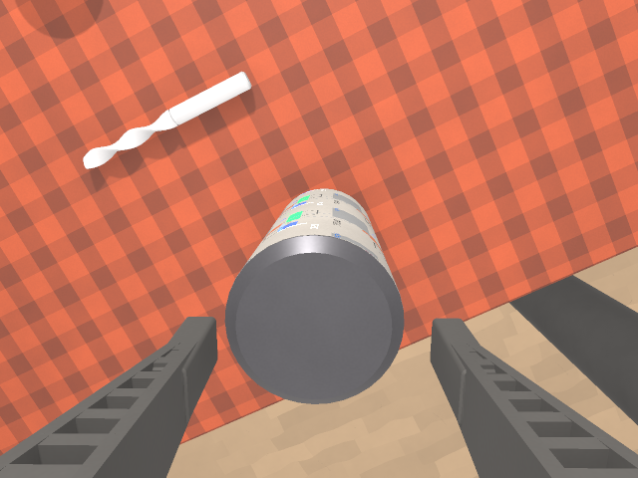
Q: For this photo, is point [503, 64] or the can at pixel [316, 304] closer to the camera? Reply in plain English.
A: That's the can at pixel [316, 304].
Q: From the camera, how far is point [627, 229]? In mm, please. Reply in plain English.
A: Looks like 261 millimetres.
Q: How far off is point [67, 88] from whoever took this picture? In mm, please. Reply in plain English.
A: Approximately 256 millimetres.
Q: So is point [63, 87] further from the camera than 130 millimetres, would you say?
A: yep
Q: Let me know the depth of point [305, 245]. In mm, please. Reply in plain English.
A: Depth: 133 millimetres.
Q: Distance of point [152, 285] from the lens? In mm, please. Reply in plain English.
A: It's 277 millimetres away.
